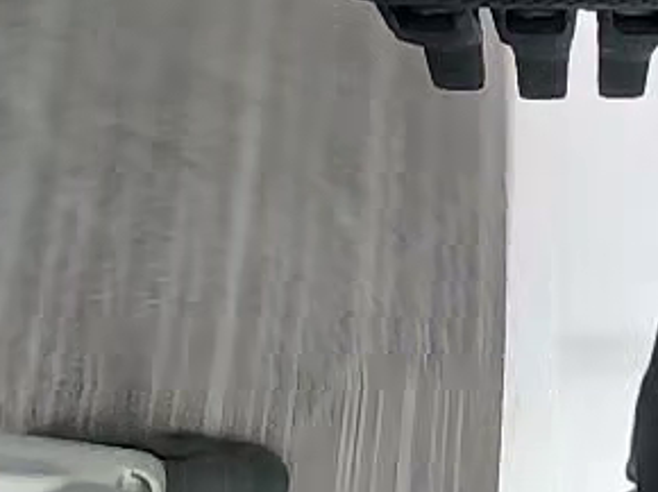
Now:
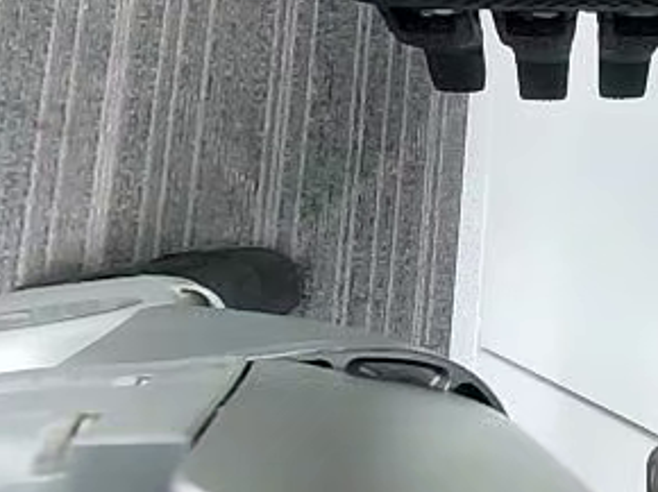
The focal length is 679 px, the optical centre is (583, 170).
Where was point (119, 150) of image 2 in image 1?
[250, 193]
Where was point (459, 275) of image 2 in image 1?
[513, 295]
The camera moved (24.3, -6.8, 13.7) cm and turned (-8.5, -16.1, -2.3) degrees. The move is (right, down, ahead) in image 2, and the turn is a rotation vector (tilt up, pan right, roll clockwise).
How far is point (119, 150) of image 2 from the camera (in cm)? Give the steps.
In image 1: (250, 193)
Lens distortion: small
With the camera's turn undone = (250, 193) rotated by (8.5, 16.1, 2.3) degrees = (463, 85)
Parallax in x = 463 − 119 = 344 px
Pixels from centre = 463 − 583 = -120 px
Depth = (focal length × move right − pixels from centre × move ahead) ÷ parallax = (679 × 24.3 − (-120) × 13.7) ÷ 344 = (16499.7 − (-1644)) ÷ 344 = 18143.7 ÷ 344 = 52.7 cm
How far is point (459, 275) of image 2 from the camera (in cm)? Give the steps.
In image 1: (513, 295)
Lens distortion: small
With the camera's turn undone = (513, 295) rotated by (8.5, 16.1, 2.3) degrees = (702, 194)
Parallax in x = 702 − 459 = 243 px
Pixels from centre = 702 − 583 = 119 px
Depth = (focal length × move right − pixels from centre × move ahead) ÷ parallax = (679 × 24.3 − 119 × 13.7) ÷ 243 = (16499.7 − 1630.3) ÷ 243 = 14869.4 ÷ 243 = 61.2 cm
